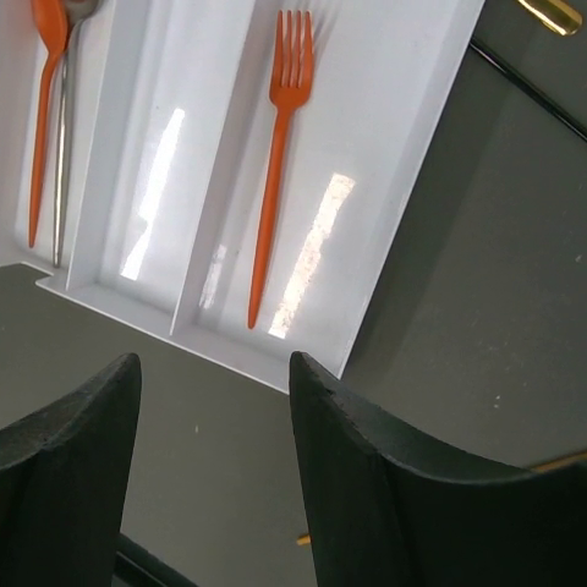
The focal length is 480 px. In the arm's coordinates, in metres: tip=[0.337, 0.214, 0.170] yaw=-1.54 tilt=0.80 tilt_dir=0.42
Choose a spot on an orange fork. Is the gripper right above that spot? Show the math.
Orange fork: at (292, 66)
Going straight down, the gripper lands at: (306, 296)
Offset right in the picture: about -0.009 m
Offset up in the picture: about 0.128 m
Picture right, in the arm's axes = (cos(yaw), sin(yaw)) = (cos(-1.54), sin(-1.54)) = (0.031, -1.000)
Picture up, in the arm's axes = (-sin(yaw), cos(yaw)) = (1.000, 0.031)
Move = offset right * picture right + offset up * picture up = -0.009 * (0.031, -1.000) + 0.128 * (1.000, 0.031) = (0.128, 0.013) m
New position = tip + move = (0.337, 0.214) + (0.128, 0.013) = (0.465, 0.227) m
Distance to move = sqrt(0.128^2 + 0.013^2) = 0.129 m
Lined up (within 0.02 m)? 0.129 >= 0.02, so no
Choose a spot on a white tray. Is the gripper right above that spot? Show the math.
White tray: at (175, 115)
Going straight down, the gripper lands at: (306, 296)
Offset right in the picture: about -0.084 m
Offset up in the picture: about 0.109 m
Picture right, in the arm's axes = (cos(yaw), sin(yaw)) = (cos(-1.54), sin(-1.54)) = (0.031, -1.000)
Picture up, in the arm's axes = (-sin(yaw), cos(yaw)) = (1.000, 0.031)
Move = offset right * picture right + offset up * picture up = -0.084 * (0.031, -1.000) + 0.109 * (1.000, 0.031) = (0.106, 0.087) m
New position = tip + move = (0.337, 0.214) + (0.106, 0.087) = (0.443, 0.301) m
Distance to move = sqrt(0.106^2 + 0.087^2) = 0.137 m
Lined up (within 0.02 m)? 0.137 >= 0.02, so no
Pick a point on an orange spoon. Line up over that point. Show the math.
Orange spoon: at (50, 23)
Going straight down, the gripper lands at: (306, 296)
Offset right in the picture: about -0.160 m
Offset up in the picture: about 0.165 m
Picture right, in the arm's axes = (cos(yaw), sin(yaw)) = (cos(-1.54), sin(-1.54)) = (0.031, -1.000)
Picture up, in the arm's axes = (-sin(yaw), cos(yaw)) = (1.000, 0.031)
Move = offset right * picture right + offset up * picture up = -0.160 * (0.031, -1.000) + 0.165 * (1.000, 0.031) = (0.160, 0.165) m
New position = tip + move = (0.337, 0.214) + (0.160, 0.165) = (0.497, 0.379) m
Distance to move = sqrt(0.160^2 + 0.165^2) = 0.230 m
Lined up already (within 0.02 m)? 0.230 >= 0.02, so no
